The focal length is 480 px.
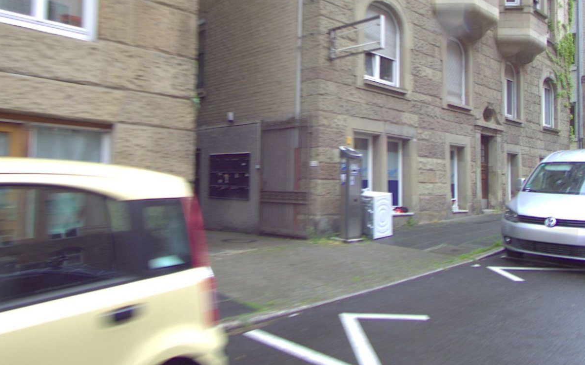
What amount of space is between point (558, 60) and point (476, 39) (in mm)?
7112

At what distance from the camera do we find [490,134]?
15525 millimetres

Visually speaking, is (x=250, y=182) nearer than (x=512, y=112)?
Yes

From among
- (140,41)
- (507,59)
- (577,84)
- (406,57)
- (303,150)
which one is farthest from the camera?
(577,84)

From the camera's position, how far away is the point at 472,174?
1413 cm

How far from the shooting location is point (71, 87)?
597 cm

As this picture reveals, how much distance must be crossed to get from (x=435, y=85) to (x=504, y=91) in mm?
4299

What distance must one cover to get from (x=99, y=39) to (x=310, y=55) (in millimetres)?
4560

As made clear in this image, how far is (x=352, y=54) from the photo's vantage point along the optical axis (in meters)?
10.1

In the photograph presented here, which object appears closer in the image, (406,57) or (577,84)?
(406,57)

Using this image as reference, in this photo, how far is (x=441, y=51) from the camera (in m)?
13.0

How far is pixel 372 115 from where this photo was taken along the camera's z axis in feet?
35.2

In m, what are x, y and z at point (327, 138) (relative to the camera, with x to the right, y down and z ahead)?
(0.67, -0.83, 9.62)

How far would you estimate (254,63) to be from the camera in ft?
35.9

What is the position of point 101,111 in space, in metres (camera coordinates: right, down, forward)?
(-2.57, -0.92, 6.27)

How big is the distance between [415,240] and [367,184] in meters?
2.07

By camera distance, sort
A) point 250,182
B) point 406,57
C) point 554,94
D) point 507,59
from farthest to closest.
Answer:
point 554,94
point 507,59
point 406,57
point 250,182

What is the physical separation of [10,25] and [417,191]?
9353 millimetres

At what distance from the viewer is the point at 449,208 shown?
1311cm

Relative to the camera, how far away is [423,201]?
1215 centimetres

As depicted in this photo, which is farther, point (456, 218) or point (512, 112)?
point (512, 112)

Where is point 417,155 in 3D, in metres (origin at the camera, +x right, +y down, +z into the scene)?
(3.00, -0.65, 12.05)

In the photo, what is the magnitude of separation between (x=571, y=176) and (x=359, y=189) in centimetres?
393
